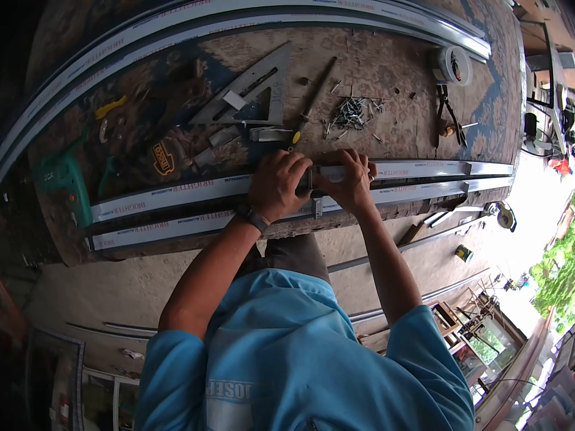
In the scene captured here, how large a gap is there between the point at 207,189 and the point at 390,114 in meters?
0.446

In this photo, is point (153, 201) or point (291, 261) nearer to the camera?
point (153, 201)

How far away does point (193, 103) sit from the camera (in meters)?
0.351

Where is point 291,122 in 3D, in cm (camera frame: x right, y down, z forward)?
(0.6, -18.0, 40.3)

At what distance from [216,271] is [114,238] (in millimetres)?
289

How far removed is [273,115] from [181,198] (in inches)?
9.33

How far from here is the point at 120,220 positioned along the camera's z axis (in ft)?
1.299

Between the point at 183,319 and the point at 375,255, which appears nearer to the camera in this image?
the point at 183,319

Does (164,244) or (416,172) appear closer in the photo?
(164,244)

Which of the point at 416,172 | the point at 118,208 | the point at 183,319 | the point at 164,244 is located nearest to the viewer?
the point at 183,319

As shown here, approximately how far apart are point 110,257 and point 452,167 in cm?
101.3

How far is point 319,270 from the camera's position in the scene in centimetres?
55.0

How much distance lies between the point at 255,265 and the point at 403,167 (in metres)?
0.443

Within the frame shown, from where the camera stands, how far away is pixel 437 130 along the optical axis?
495 millimetres

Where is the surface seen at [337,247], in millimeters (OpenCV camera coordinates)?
(377, 244, 1625)

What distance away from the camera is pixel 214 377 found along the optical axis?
7.36 inches

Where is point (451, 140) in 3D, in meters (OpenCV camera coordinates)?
(0.520, -0.247, 0.535)

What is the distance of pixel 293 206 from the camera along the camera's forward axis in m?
0.418

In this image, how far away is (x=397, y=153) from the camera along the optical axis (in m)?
0.505

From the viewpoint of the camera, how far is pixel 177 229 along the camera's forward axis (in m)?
0.408

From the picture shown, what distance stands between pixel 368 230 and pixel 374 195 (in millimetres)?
146

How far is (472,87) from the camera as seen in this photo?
0.454m

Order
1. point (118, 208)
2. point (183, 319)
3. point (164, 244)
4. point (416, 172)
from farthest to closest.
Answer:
point (416, 172) → point (164, 244) → point (118, 208) → point (183, 319)
